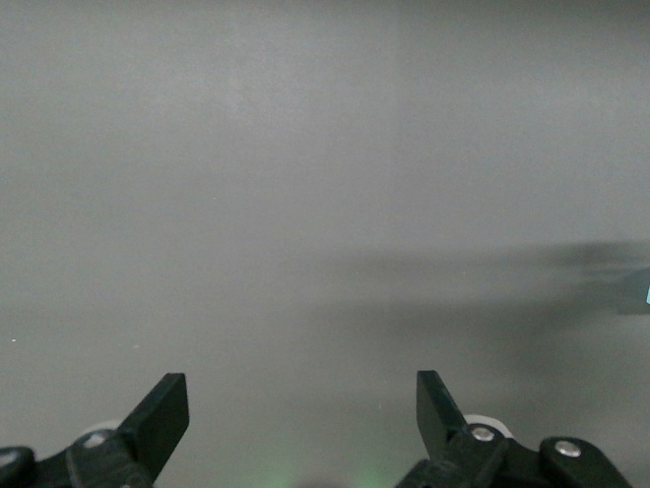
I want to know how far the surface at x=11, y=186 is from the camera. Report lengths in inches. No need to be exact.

Estimated at 21 inches.

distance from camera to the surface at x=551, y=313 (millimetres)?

575 millimetres, roughly.

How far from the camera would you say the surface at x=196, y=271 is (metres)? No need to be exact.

The depth is 0.57 metres.

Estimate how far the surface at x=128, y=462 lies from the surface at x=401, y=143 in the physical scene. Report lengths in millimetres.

Somewhere around 494 millimetres.

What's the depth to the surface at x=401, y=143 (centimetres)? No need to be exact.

The depth is 52 centimetres.

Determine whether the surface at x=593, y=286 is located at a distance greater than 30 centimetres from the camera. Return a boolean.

true

